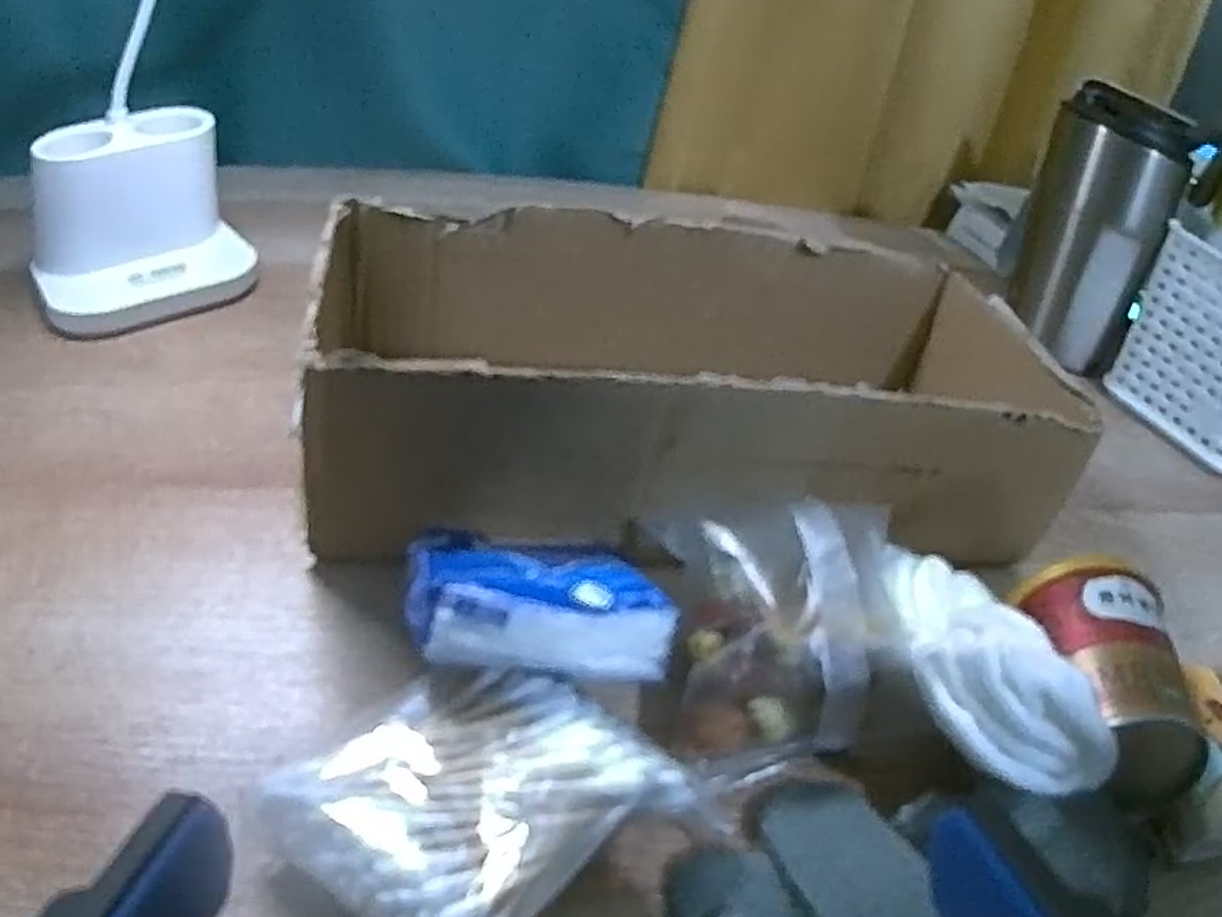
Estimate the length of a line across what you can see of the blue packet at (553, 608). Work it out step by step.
True size ≈ 5.9 cm
Edge pixels: (406, 594), (676, 621)
Size in pixels = √((676 - 406)² + (621 - 594)²) = 271 px
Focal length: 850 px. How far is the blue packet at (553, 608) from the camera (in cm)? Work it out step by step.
Depth = focal length · true size / size in pixels = 850 · 5.9 / 271 = 18.5 cm
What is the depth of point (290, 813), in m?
0.157
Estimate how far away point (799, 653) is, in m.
0.197
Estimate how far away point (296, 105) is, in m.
0.466
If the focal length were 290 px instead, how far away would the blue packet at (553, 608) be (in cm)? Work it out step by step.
Depth = focal length · true size / size in pixels = 290 · 5.9 / 271 = 6.3 cm
